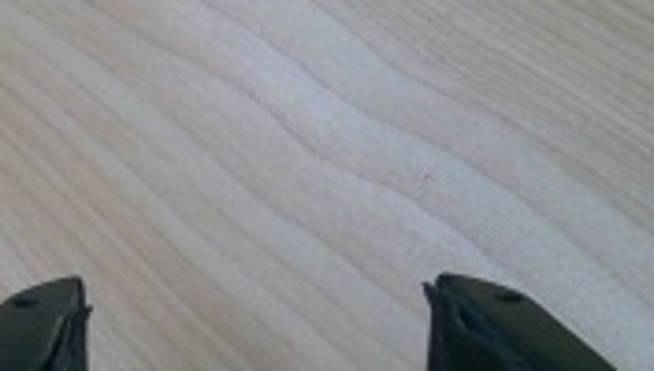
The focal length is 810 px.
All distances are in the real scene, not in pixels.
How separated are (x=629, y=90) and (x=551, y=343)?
0.369 feet

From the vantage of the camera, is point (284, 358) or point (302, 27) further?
point (302, 27)

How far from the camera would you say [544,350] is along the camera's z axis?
0.083 metres

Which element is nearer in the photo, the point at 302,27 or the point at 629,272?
the point at 629,272

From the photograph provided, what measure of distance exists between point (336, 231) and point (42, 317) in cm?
8.9

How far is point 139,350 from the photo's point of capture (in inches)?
6.23

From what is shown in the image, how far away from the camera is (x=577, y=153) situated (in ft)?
0.583

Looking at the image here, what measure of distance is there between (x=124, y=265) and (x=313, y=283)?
4.0 cm

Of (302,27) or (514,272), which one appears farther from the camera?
(302,27)

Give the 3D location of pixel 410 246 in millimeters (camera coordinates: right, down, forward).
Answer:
(16, 13, 168)

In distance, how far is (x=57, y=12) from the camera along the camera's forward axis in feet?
0.649

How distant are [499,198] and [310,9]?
6.3 cm

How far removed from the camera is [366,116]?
0.599 feet

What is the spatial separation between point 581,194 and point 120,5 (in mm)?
114

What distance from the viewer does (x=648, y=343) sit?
159mm

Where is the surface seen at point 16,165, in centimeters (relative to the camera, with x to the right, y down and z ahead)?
(-7.1, -0.5, 17.8)

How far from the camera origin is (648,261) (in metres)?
0.167

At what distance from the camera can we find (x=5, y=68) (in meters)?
0.191

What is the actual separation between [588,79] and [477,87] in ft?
0.075

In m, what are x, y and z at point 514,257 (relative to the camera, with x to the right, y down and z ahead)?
(0.036, 0.015, 0.167)

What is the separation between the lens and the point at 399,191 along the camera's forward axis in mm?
174
